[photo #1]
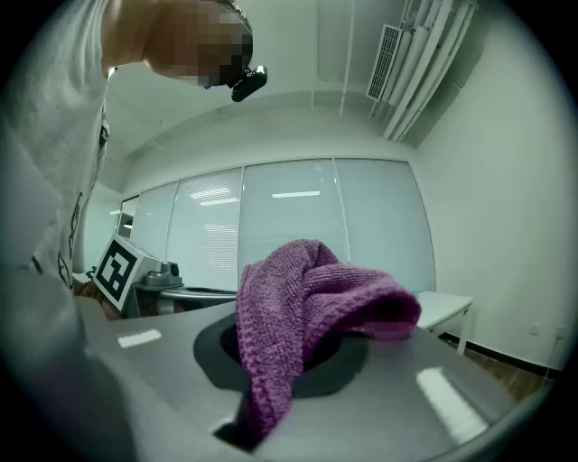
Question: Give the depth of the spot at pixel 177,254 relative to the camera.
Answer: About 1.52 metres.

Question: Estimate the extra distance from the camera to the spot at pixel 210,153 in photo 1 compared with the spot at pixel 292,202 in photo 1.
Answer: About 0.32 metres.

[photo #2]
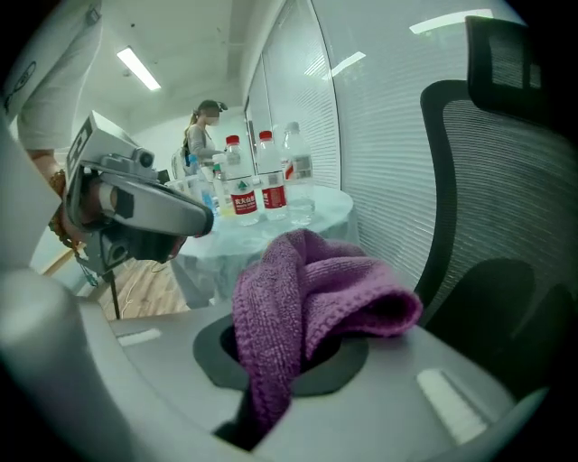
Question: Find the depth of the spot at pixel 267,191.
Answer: About 0.35 metres.

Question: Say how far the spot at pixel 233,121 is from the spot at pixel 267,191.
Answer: About 3.90 metres.

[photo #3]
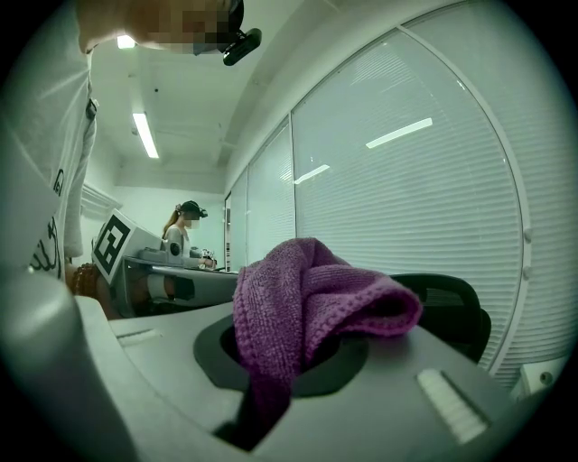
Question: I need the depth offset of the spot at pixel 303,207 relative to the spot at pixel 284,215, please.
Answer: About -0.19 metres.

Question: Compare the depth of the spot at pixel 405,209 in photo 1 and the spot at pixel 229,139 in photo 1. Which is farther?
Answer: The spot at pixel 229,139 in photo 1.

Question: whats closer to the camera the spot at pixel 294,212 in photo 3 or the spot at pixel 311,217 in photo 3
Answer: The spot at pixel 311,217 in photo 3.

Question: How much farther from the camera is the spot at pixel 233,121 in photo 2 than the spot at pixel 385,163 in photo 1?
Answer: 1.42 metres.

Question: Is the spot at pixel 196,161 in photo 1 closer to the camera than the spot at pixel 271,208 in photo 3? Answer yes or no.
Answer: No.

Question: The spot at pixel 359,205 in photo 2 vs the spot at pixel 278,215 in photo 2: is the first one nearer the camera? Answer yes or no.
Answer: No.

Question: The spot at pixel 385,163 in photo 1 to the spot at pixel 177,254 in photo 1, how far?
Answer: About 3.01 metres.

